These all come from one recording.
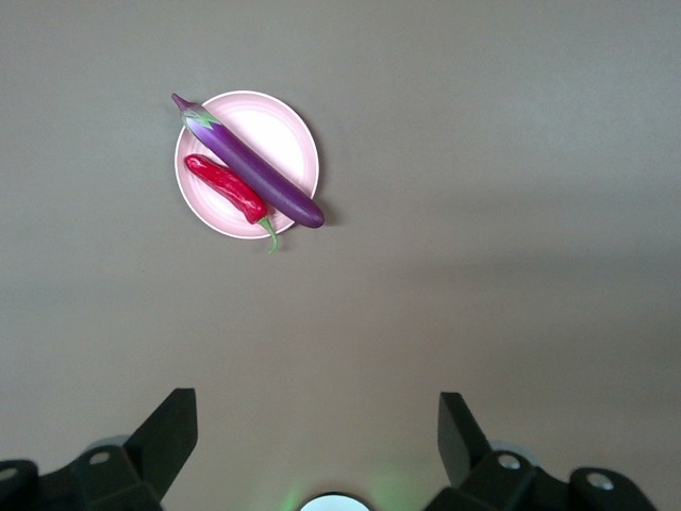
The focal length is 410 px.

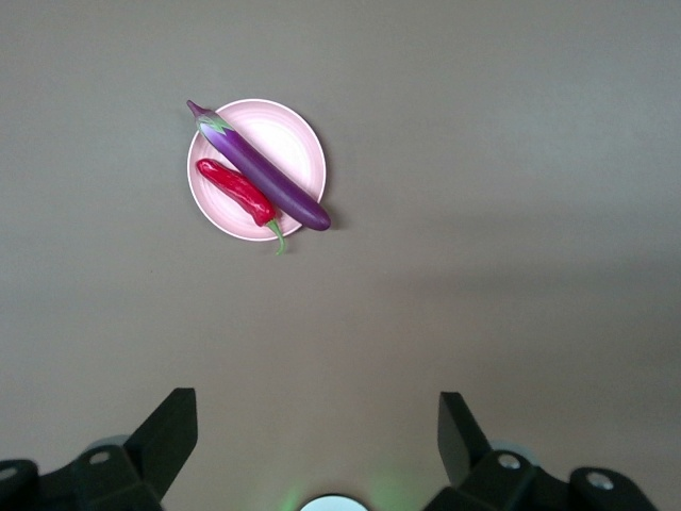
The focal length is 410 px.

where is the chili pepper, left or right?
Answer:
Left.
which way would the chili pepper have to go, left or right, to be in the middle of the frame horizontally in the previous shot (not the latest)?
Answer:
Right.
